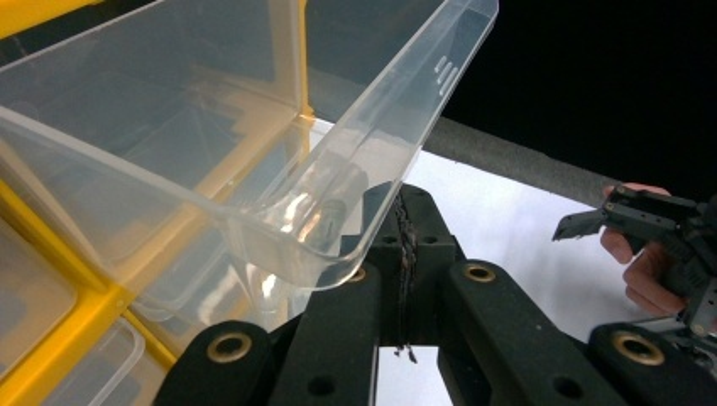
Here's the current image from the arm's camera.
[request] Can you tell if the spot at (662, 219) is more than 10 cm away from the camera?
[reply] Yes.
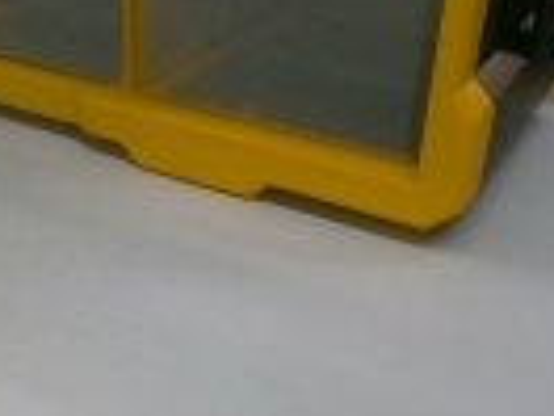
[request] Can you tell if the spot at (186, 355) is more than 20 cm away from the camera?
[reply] Yes.
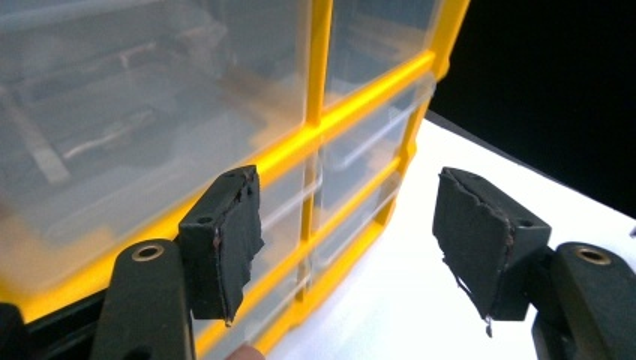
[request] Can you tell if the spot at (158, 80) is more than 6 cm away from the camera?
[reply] Yes.
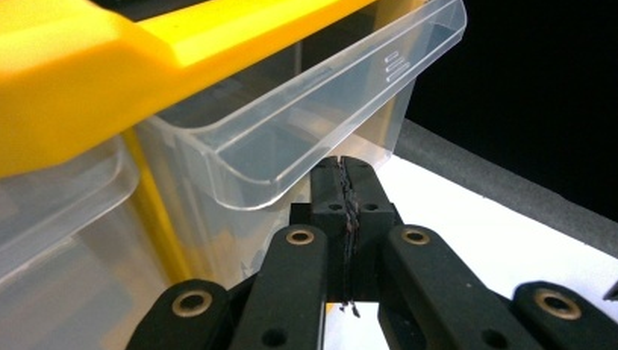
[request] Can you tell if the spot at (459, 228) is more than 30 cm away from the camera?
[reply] Yes.
